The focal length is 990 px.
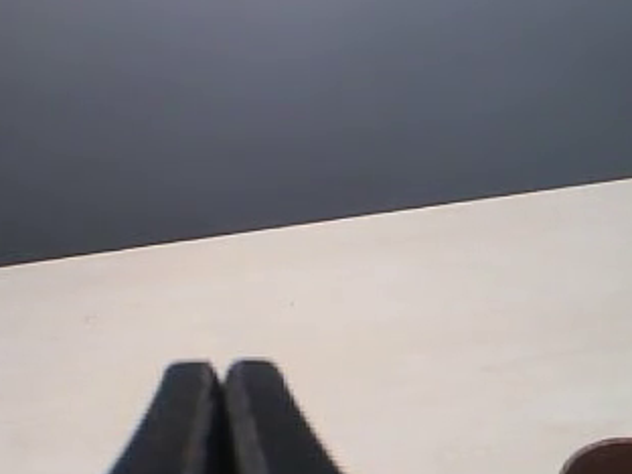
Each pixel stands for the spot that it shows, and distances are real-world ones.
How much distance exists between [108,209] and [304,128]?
0.242 meters

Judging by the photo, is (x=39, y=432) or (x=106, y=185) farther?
(x=106, y=185)

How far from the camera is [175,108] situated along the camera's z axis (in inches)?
41.54

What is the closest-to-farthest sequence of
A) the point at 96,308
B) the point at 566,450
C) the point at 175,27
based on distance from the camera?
1. the point at 566,450
2. the point at 96,308
3. the point at 175,27

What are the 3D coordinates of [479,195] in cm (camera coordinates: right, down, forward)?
(17.9, -4.7, 113.1)

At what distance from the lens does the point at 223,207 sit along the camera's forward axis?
1122 mm

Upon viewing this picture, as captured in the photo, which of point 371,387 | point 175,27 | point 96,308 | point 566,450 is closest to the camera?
point 566,450

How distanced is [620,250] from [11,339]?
44.0 centimetres

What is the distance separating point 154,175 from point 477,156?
353mm

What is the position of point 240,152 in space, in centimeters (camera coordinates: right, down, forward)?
(-8.3, -9.2, 108.8)

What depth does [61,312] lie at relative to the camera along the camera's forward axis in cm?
73.9

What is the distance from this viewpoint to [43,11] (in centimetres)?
98.7

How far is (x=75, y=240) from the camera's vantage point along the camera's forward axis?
113.1cm

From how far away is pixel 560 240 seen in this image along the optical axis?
0.753 metres

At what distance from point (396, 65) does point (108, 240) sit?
381 mm

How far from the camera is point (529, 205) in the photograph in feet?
2.632

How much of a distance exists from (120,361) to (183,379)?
22.92 inches

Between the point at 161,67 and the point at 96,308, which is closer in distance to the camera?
the point at 96,308

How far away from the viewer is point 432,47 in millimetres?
1035

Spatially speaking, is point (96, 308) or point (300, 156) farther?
point (300, 156)

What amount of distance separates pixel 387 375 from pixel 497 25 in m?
0.512

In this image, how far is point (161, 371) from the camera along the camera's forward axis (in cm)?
66.5

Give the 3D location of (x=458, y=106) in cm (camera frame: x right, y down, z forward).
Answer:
(15.0, -13.9, 107.3)
